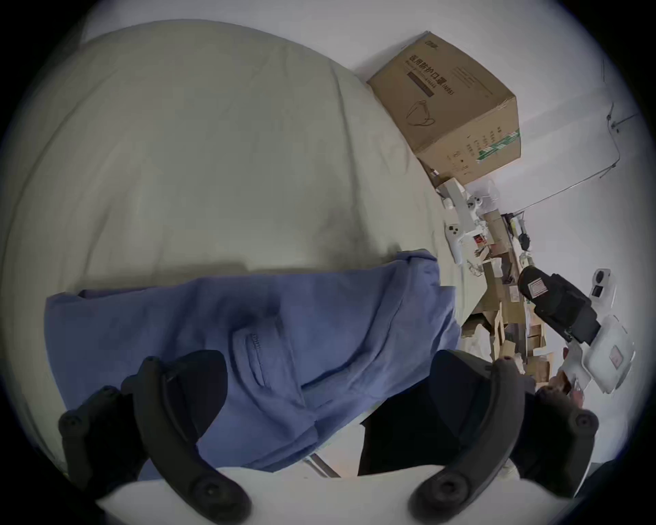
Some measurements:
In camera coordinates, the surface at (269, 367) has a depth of 11.7 cm.
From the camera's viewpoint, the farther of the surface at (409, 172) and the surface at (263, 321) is the surface at (409, 172).
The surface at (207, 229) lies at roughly 13.7 cm from the camera.
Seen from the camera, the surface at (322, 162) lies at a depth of 24.9 cm.
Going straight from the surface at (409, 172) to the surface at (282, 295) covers 49.9 cm.
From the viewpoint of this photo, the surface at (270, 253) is 16.6 cm away.
